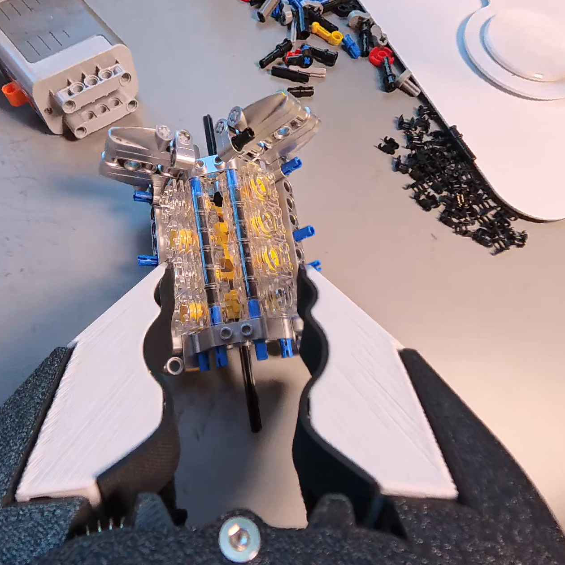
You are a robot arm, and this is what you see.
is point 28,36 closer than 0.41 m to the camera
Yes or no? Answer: yes
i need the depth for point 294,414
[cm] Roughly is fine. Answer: 16 cm
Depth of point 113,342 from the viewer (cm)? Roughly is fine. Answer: 9 cm
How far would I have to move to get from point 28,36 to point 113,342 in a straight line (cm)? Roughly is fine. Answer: 18 cm
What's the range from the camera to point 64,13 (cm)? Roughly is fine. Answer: 18 cm
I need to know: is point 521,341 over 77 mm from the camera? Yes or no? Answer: yes
